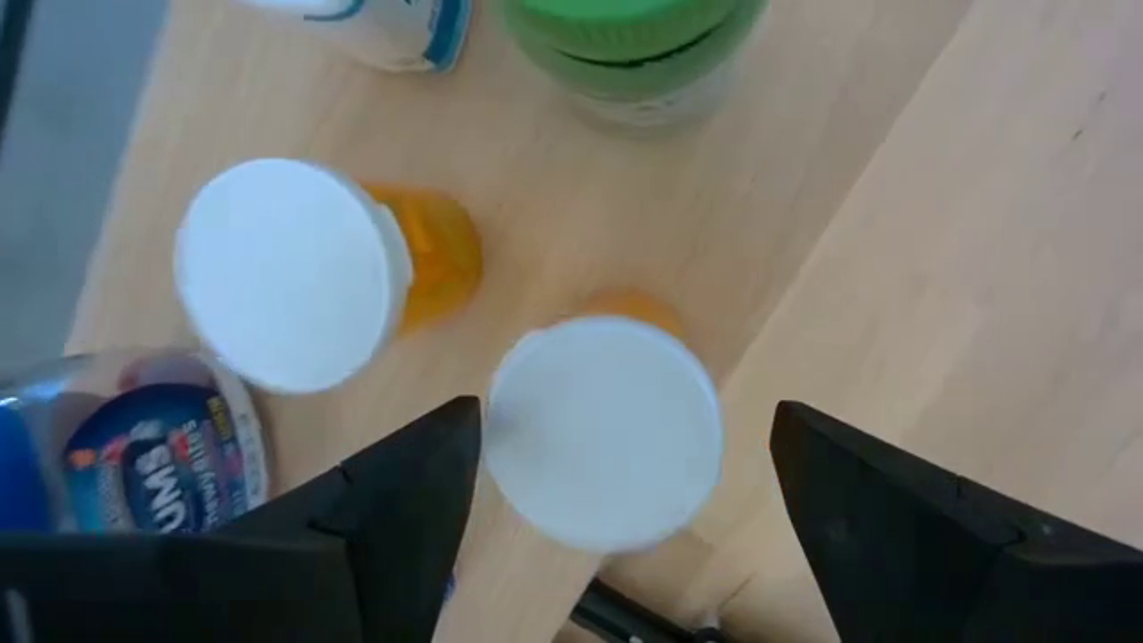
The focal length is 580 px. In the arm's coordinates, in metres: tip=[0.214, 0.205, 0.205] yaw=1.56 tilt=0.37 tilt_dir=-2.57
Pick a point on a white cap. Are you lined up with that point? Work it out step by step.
White cap: pixel (604, 429)
Spot straight below the gripper: (629, 426)
Gap right in the picture ≈ -0.005 m
Gap up in the picture ≈ 0.000 m
Picture right, in the arm's axes = (cos(yaw), sin(yaw)) = (cos(1.56), sin(1.56)) = (0.011, 1.000)
Picture up, in the arm's axes = (-sin(yaw), cos(yaw)) = (-1.000, 0.011)
Move = gap right × picture right + gap up × picture up = -0.005 × (0.011, 1.000) + 0.000 × (-1.000, 0.011) = (0.000, -0.005) m
Target = tip + move = (0.214, 0.205) + (0.000, -0.005) = (0.214, 0.200) m
Distance to move = √(0.000² + (-0.005)²) = 0.005 m
Lined up (within 0.02 m)? 0.005 < 0.02, so yes
